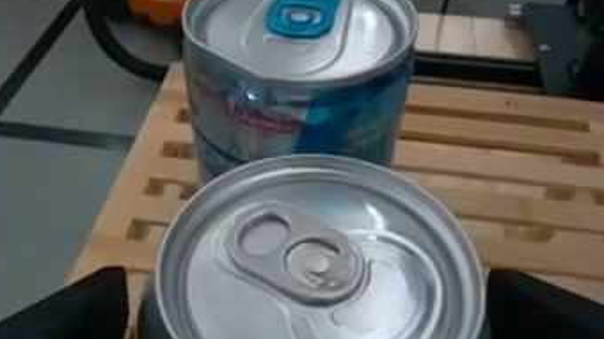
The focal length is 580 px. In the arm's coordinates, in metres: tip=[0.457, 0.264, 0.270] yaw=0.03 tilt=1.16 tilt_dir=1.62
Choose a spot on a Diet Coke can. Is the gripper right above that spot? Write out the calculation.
Diet Coke can: pixel (317, 274)
Spot straight below the gripper: (320, 299)
Gap right in the picture ≈ -0.001 m
Gap up in the picture ≈ -0.008 m, ignoring height (the point only appears above the landing spot because of the viewpoint)
Picture right, in the arm's axes = (cos(yaw), sin(yaw)) = (cos(0.03), sin(0.03)) = (1.000, 0.030)
Picture up, in the arm's axes = (-sin(yaw), cos(yaw)) = (-0.030, 1.000)
Move = gap right * picture right + gap up * picture up = -0.001 * (1.000, 0.030) + (-0.008) * (-0.030, 1.000) = (-0.001, -0.008) m
New position = tip + move = (0.457, 0.264) + (-0.001, -0.008) = (0.456, 0.256) m
Distance to move = sqrt((-0.001)^2 + (-0.008)^2) = 0.008 m
Lined up (within 0.02 m)? 0.008 < 0.02, so yes
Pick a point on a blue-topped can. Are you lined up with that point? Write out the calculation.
Blue-topped can: pixel (297, 25)
Spot straight below the gripper: (320, 299)
Gap right in the picture ≈ -0.002 m
Gap up in the picture ≈ 0.048 m
Picture right, in the arm's axes = (cos(yaw), sin(yaw)) = (cos(0.03), sin(0.03)) = (1.000, 0.030)
Picture up, in the arm's axes = (-sin(yaw), cos(yaw)) = (-0.030, 1.000)
Move = gap right * picture right + gap up * picture up = -0.002 * (1.000, 0.030) + 0.048 * (-0.030, 1.000) = (-0.003, 0.048) m
New position = tip + move = (0.457, 0.264) + (-0.003, 0.048) = (0.454, 0.312) m
Distance to move = sqrt((-0.003)^2 + 0.048^2) = 0.048 m
Lined up (within 0.02 m)? 0.048 >= 0.02, so no
